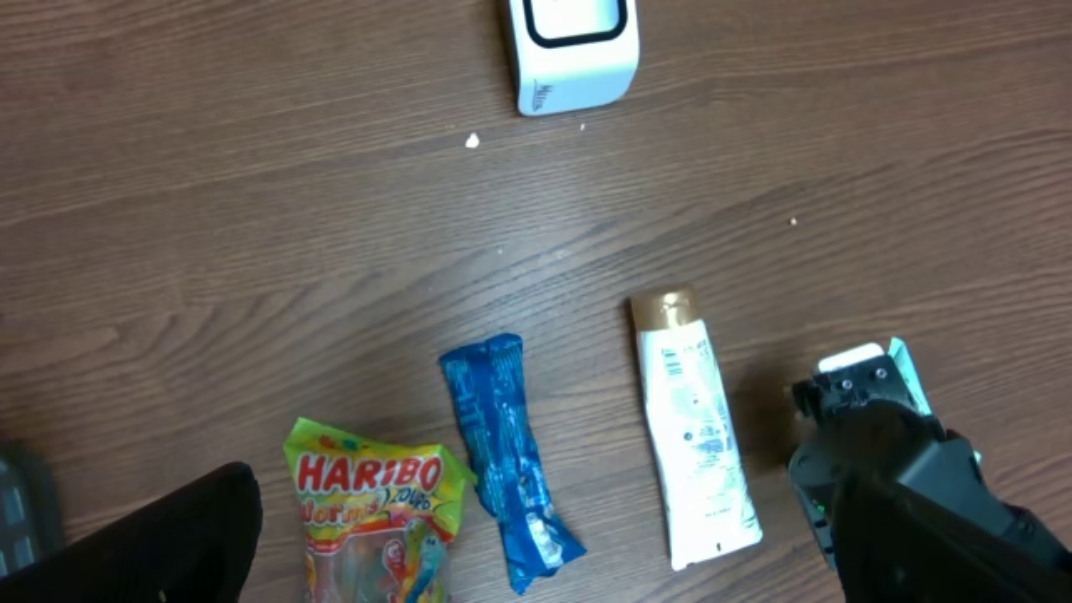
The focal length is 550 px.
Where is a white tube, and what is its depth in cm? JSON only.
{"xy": [712, 520], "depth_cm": 41.2}
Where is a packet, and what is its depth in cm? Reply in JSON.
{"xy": [381, 491], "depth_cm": 36.3}
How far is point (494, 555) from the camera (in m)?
0.407
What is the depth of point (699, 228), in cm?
44.6
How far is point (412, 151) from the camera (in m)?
0.419
